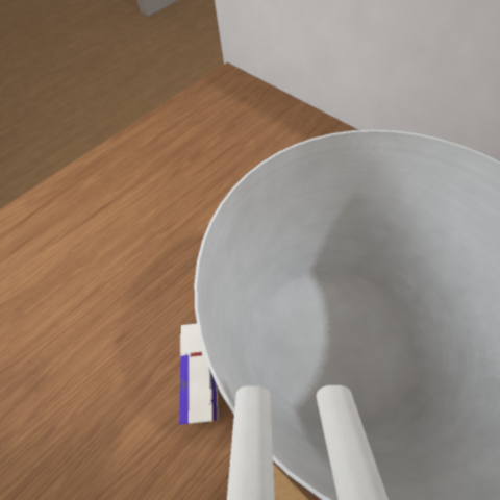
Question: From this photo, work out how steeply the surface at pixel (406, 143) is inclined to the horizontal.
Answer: about 90 degrees

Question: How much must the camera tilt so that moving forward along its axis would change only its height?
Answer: about 29 degrees

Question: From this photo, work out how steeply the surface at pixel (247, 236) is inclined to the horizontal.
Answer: about 86 degrees

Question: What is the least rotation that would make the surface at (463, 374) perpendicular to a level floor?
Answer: about 12 degrees

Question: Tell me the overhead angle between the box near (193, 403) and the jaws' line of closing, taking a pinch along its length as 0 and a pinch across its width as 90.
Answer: about 85 degrees

